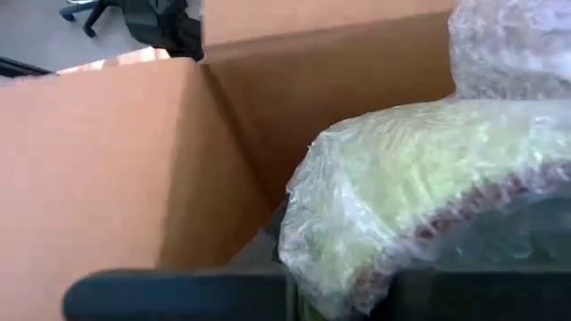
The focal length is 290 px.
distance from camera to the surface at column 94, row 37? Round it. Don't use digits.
One hundred eighty-nine centimetres
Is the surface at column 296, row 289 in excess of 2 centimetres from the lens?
Yes
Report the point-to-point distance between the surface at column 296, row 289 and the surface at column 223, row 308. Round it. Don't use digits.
One centimetre
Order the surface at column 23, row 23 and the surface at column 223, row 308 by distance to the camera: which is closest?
The surface at column 223, row 308
